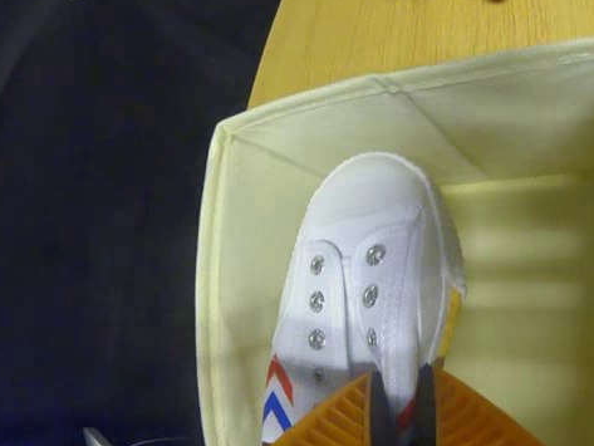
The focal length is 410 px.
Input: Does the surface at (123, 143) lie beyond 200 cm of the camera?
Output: No
